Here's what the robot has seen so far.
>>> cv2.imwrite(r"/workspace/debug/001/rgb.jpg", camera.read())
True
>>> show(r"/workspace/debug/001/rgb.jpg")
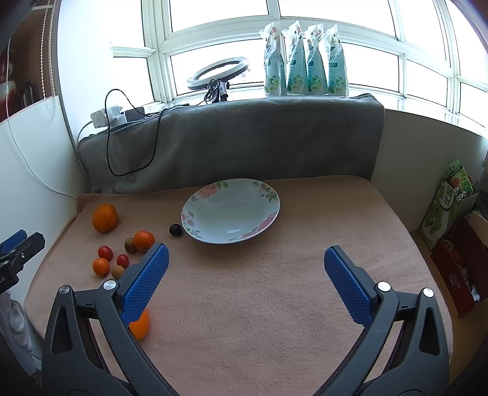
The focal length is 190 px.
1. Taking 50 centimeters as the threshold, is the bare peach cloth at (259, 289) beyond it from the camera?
no
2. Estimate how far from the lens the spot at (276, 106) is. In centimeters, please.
32.7 centimeters
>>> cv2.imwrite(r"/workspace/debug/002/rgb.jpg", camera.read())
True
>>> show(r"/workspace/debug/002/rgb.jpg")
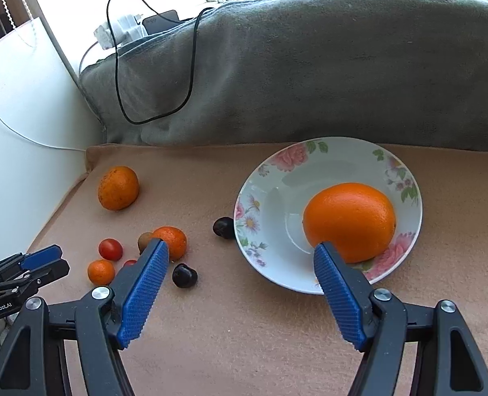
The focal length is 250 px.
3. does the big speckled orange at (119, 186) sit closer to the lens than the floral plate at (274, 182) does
no
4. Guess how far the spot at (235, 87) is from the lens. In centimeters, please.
25.9 centimeters
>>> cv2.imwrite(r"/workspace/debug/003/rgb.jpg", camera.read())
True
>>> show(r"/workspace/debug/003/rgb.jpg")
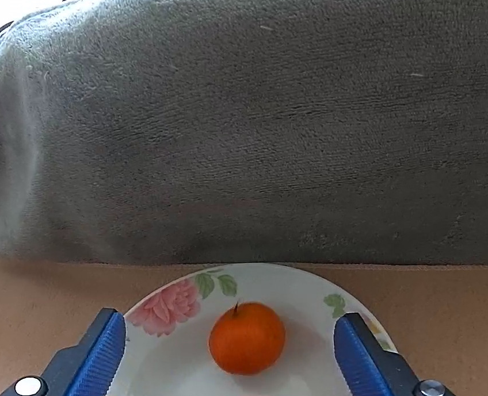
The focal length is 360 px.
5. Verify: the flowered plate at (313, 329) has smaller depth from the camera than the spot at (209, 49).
no
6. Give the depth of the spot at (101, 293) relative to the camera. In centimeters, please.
25.3 centimeters
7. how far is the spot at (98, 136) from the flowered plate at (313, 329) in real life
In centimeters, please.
14.9 centimeters
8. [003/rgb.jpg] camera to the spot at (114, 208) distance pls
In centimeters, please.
19.2 centimeters
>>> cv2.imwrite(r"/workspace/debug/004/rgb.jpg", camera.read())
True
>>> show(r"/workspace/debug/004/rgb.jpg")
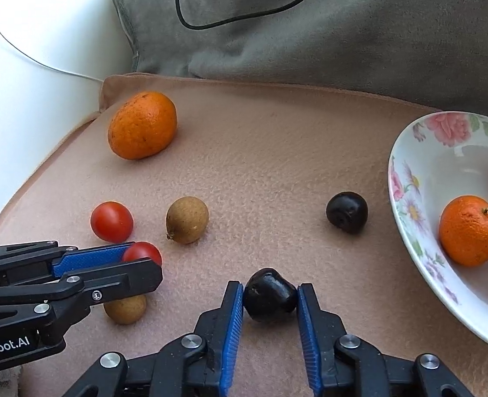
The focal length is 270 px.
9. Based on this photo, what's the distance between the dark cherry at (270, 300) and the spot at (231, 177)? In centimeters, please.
10.9 centimeters
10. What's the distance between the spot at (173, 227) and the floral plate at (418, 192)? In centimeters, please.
14.3 centimeters
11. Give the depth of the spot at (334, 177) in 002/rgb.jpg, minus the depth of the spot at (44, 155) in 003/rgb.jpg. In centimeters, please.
8.9 centimeters
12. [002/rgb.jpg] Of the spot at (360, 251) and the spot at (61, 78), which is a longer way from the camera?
the spot at (61, 78)
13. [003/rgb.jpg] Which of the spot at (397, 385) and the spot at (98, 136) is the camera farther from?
the spot at (98, 136)
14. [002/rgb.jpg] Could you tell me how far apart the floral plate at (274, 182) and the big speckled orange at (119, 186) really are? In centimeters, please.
22.8 centimeters
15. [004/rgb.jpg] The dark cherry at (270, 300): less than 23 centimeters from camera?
yes
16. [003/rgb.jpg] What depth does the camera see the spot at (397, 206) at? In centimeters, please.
16.3 centimeters
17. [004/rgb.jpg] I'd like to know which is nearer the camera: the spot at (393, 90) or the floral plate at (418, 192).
the floral plate at (418, 192)
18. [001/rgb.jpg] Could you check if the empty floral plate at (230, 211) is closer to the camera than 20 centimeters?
no
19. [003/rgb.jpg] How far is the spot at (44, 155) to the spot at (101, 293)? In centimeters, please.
12.8 centimeters
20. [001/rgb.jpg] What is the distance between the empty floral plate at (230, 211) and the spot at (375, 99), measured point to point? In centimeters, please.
40.1 centimeters
